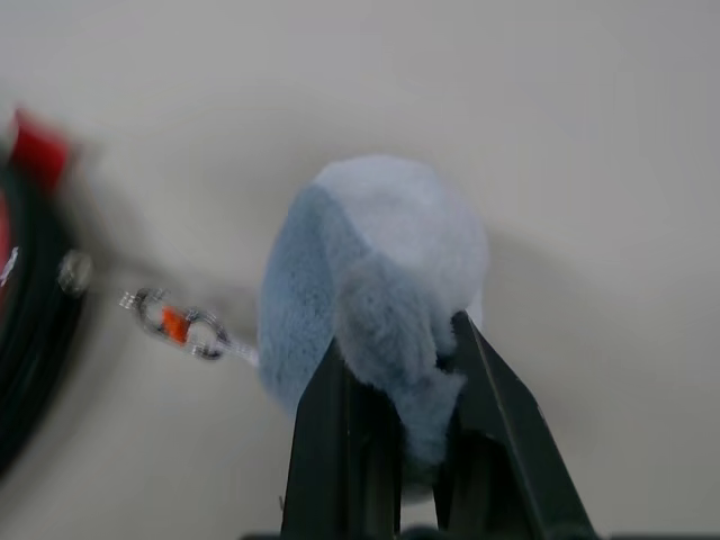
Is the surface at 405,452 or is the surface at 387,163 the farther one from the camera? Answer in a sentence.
Out of the surface at 405,452 and the surface at 387,163, the one further from the camera is the surface at 387,163.
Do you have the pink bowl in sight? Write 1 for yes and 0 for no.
0
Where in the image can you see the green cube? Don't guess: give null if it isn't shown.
null
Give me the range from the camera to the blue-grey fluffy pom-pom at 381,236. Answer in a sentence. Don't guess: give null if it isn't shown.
Along the camera's viewing axis, the blue-grey fluffy pom-pom at 381,236 is 8.2 centimeters out.
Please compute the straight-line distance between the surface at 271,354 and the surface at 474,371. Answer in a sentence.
The surface at 271,354 and the surface at 474,371 sit about 5.2 centimeters from each other.
